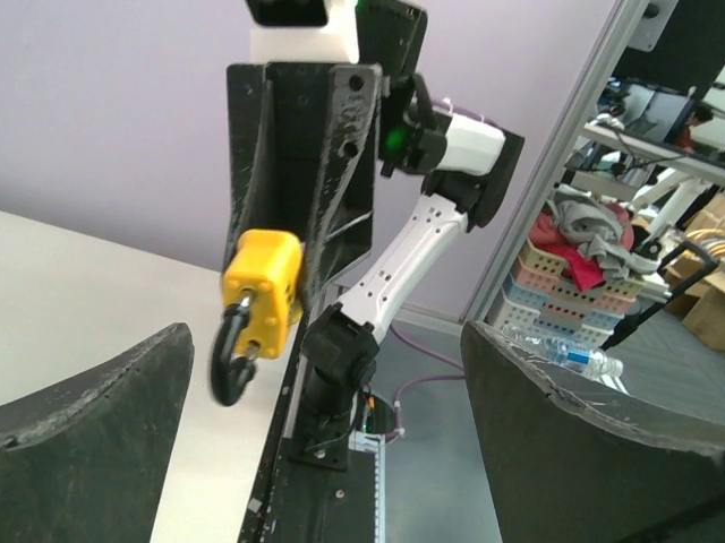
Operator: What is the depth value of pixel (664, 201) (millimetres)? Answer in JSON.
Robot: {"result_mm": 1301}
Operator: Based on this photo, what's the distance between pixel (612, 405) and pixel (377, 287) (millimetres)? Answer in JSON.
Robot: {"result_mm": 496}
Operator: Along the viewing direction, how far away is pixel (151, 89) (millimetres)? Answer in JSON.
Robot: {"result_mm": 762}
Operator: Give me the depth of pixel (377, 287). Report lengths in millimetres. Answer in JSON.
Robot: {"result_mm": 581}
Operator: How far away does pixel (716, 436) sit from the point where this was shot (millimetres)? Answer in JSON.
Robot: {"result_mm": 64}
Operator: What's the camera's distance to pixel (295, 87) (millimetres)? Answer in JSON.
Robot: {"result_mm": 250}
